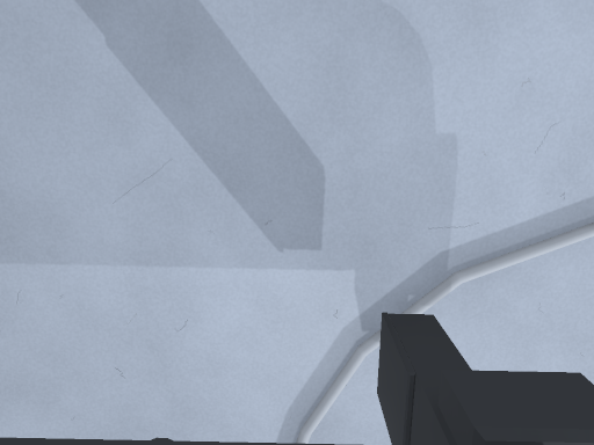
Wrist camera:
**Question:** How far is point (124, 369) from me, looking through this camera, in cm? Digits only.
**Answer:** 11.7

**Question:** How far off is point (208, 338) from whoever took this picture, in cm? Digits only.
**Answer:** 11.5

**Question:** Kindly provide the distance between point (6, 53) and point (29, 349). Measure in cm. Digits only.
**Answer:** 7.1

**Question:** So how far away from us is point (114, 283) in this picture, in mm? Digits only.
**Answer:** 112

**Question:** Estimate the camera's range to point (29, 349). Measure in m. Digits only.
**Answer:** 0.116

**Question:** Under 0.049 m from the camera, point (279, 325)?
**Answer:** Nope.

